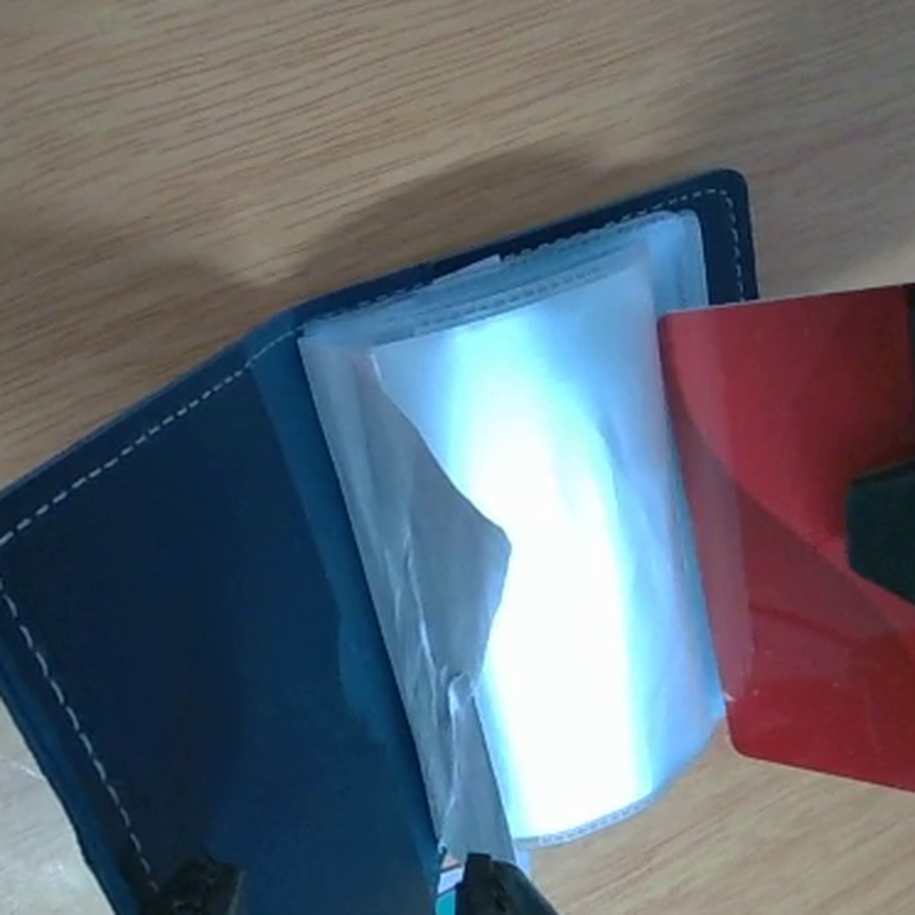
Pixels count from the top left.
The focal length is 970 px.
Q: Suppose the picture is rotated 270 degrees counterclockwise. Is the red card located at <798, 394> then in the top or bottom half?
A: bottom
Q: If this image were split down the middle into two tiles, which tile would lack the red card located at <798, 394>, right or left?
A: left
